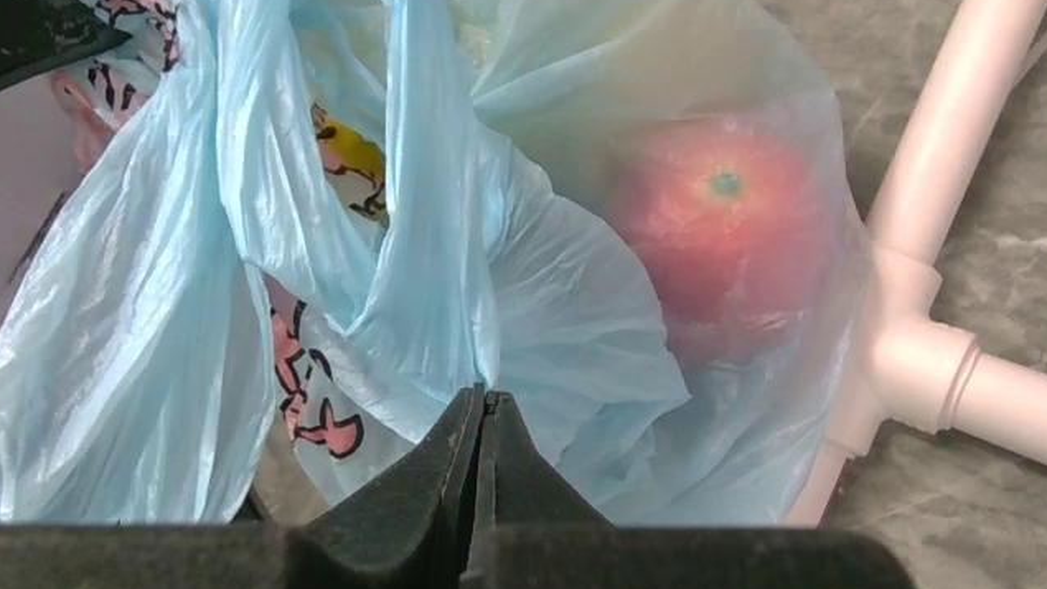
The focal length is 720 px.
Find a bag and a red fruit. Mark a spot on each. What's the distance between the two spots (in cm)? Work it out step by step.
Bag: pixel (444, 47), depth ≈ 15.0 cm
Red fruit: pixel (719, 216), depth ≈ 21.8 cm
Gap across the image ≈ 8.2 cm
Depth gap = 21.8 - 15.0 = 6.8 cm
Total distance = √(gap across the image² + depth gap²) = √(8.2² + 6.8²) = 10.7 cm
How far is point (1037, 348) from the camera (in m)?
0.230
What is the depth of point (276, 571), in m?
0.032
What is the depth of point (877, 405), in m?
0.225
